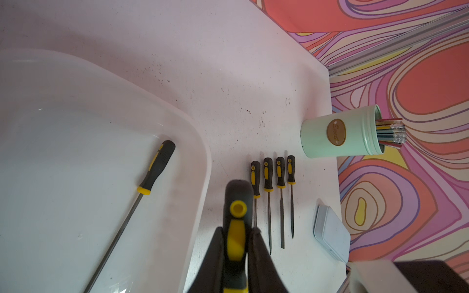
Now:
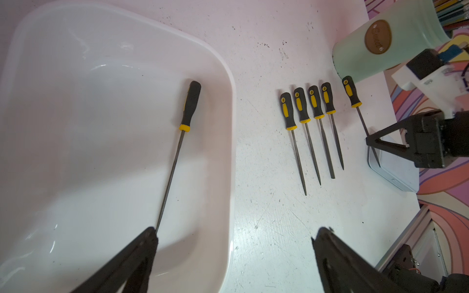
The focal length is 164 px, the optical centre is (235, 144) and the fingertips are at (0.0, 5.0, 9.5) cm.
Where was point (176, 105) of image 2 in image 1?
[146, 160]
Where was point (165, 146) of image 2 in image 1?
[118, 207]
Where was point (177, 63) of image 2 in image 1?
[155, 122]
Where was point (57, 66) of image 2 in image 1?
out of view
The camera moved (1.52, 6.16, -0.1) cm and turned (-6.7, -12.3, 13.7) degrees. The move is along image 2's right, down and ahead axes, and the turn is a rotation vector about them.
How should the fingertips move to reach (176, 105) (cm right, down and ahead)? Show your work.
In image 1: (146, 160)
Lens distortion: small
Corrected for the turn = (146, 160) rotated by (6.7, 12.3, -13.7) degrees = (191, 155)
Disparity in y = 155 - 105 = 50 px
Pixels from centre = 155 - 144 = 11 px
Depth = (focal length × move down - pixels from centre × move ahead) / disparity = (164 × 6.16 - 11 × (-0.1)) / 50 = (1010.24 - (-1.1)) / 50 = 1011.34 / 50 = 20.2 cm
Right of the camera ≈ -7.2 cm
Down from the camera ≈ -4.5 cm
Offset = (right, down, depth) - fingertips = (-7.2, -4.5, 20.2) - (0.0, 5.0, 9.5) = (-7.2, -9.5, 10.7) cm
Is that point where the fingertips would close? no
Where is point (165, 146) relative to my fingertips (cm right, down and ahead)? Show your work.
In image 1: (118, 207)
Lens distortion: small
Corrected for the turn = (118, 207) rotated by (6.7, 12.3, -13.7) degrees = (181, 199)
Disparity in y = 199 - 146 = 53 px
Pixels from centre = 199 - 144 = 55 px
Depth = (focal length × move down - pixels from centre × move ahead) / disparity = (164 × 6.16 - 55 × (-0.1)) / 53 = (1010.24 - (-5.5)) / 53 = 1015.74 / 53 = 19.2 cm
Right of the camera = (x - centre x) × depth / focal length = (165 - 235) × 19.2 / 164 = -8.2 cm
Down from the camera = (y - centre y) × depth / focal length = (146 - 144) × 19.2 / 164 = 0.2 cm
Offset = (right, down, depth) - fingertips = (-8.2, 0.2, 19.2) - (0.0, 5.0, 9.5) = (-8.2, -4.8, 9.7) cm
Is that point where the fingertips would close? no
